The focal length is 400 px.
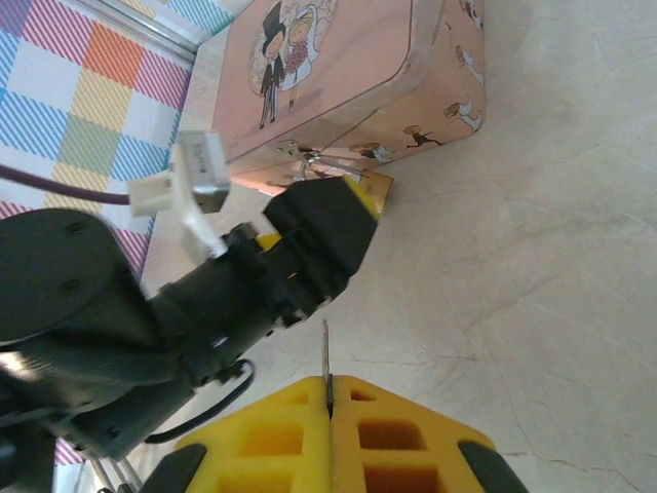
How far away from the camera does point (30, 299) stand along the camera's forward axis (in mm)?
126

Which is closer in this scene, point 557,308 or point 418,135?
point 557,308

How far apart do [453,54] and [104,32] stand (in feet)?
2.410

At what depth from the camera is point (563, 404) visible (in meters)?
0.206

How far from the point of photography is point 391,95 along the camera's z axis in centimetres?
23.8

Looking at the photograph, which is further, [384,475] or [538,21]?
[538,21]

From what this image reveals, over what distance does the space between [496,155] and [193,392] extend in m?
0.232

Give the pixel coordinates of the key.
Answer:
(325,364)

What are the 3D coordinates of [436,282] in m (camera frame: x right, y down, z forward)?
(0.077, 0.024, 0.276)

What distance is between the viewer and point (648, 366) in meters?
0.185

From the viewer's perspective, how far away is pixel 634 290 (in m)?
0.195

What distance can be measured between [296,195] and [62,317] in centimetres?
12.5

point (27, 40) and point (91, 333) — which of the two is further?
point (27, 40)

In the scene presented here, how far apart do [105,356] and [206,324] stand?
0.067 metres

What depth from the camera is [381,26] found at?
24.2cm

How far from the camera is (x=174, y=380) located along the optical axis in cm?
19.1

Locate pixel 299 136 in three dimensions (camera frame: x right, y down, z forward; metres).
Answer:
(-0.018, -0.081, 0.294)

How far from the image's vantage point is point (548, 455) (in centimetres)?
20.6
